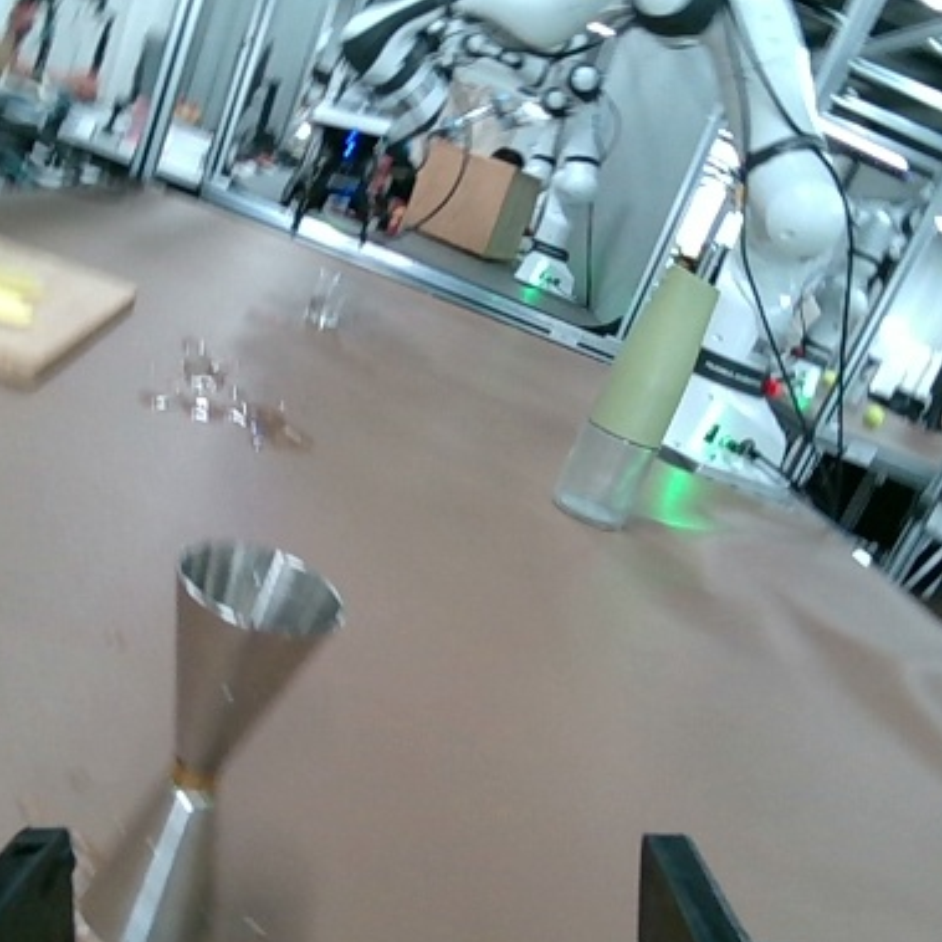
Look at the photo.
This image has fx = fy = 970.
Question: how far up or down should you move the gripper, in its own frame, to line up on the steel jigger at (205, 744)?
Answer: down by 2.1 centimeters

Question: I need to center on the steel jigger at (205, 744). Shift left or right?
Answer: left

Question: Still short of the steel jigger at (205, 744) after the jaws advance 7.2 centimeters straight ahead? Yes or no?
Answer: yes

